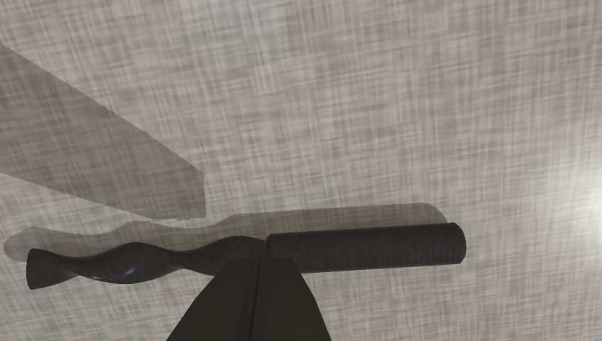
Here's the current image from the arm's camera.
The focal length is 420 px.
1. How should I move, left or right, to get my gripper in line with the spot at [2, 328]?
Left
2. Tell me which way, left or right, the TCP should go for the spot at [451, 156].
Right
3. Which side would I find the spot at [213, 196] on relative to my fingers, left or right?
Left
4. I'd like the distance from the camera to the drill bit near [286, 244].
127 millimetres
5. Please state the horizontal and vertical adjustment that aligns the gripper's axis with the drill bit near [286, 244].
Right by 6 millimetres, up by 3 millimetres
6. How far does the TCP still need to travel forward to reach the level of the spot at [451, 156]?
23 millimetres
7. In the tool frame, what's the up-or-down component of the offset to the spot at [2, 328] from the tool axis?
Down by 37 millimetres
